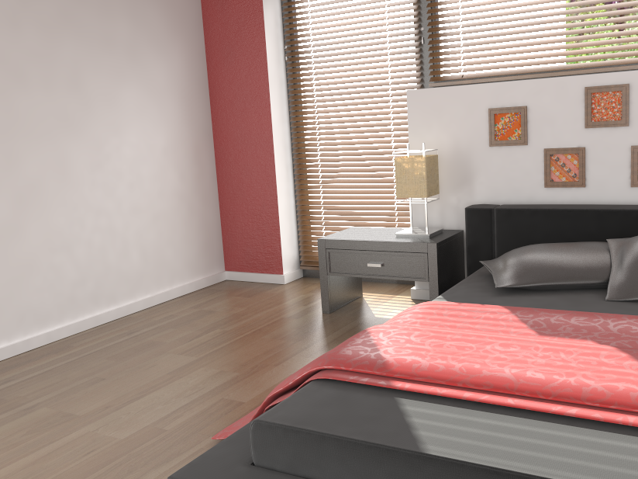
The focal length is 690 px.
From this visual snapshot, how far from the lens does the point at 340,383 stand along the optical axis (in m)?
1.98

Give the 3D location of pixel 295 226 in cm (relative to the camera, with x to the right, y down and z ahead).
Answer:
(-16, -9, 474)

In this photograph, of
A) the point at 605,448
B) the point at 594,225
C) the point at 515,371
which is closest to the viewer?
the point at 605,448

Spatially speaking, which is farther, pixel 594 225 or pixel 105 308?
pixel 105 308

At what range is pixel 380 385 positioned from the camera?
1899 mm

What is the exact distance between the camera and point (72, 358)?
3.37 meters

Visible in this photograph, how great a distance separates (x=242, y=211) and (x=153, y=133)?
819mm

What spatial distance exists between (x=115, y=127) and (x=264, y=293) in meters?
1.36

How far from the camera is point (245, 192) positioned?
4670 mm

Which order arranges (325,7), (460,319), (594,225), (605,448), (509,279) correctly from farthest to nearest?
(325,7), (594,225), (509,279), (460,319), (605,448)

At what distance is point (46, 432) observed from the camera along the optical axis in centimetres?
253

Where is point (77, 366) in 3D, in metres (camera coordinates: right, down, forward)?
(-1.14, 0.59, 3.25)

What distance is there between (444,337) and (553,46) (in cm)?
219

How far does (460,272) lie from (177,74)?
2.19 metres

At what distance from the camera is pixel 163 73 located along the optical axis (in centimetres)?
431

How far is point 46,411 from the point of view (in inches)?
107

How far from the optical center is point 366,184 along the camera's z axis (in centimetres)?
440

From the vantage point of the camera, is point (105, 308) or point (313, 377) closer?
point (313, 377)

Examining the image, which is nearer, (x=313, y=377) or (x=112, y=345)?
(x=313, y=377)

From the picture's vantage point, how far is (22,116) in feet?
11.4

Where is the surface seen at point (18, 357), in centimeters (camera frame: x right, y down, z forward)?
(-149, 58, 344)

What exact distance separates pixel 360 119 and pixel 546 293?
6.34ft

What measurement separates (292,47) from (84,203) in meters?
1.68
